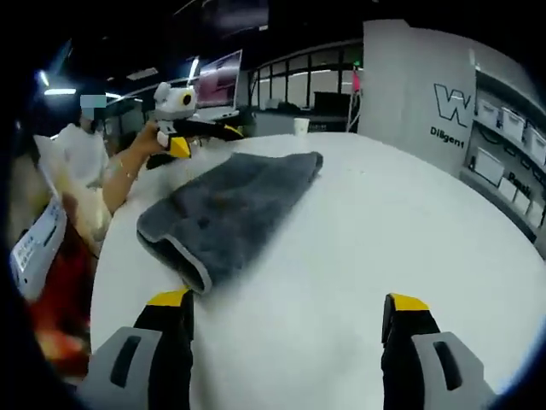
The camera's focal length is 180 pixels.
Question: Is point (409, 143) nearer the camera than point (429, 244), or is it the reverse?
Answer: Point (429, 244)

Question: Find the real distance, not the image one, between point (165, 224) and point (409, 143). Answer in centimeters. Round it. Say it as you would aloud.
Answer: Two hundred sixty-six centimetres

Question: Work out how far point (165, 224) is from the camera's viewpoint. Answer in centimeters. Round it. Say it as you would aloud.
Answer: Twenty-four centimetres

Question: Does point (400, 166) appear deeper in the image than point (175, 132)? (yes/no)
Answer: Yes

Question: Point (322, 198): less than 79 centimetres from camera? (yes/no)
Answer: Yes

